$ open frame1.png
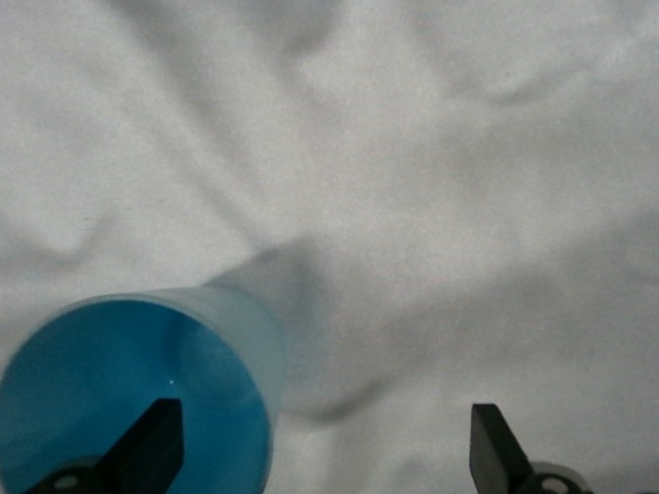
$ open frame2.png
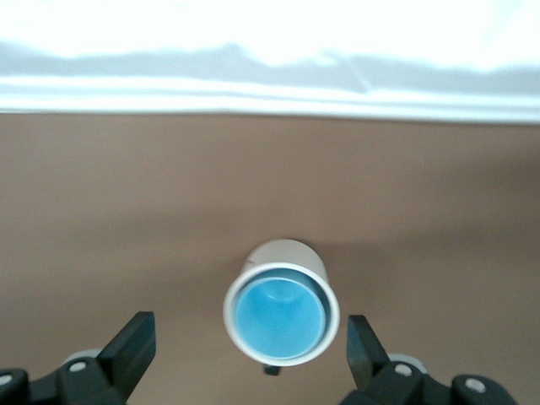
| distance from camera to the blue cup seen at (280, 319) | 29 cm |
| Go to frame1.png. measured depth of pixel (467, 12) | 20 cm |
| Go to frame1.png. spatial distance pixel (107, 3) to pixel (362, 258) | 15 cm |
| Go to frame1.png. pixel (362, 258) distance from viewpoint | 21 cm |
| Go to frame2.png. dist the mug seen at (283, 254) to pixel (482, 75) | 23 cm |
